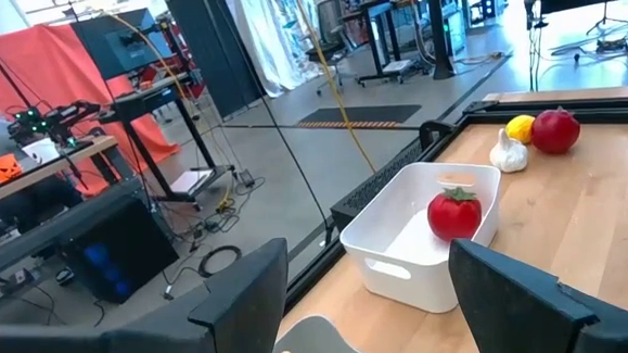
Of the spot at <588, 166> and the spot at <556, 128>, the spot at <588, 166> is lower.
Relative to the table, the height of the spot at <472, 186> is 5.3 centimetres.
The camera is 33.1 centimetres above the table.
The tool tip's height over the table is 25.8 centimetres.
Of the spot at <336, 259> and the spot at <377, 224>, the spot at <377, 224> is higher.
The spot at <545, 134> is 3.8 centimetres above the table.
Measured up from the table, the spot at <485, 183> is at 6.3 centimetres.
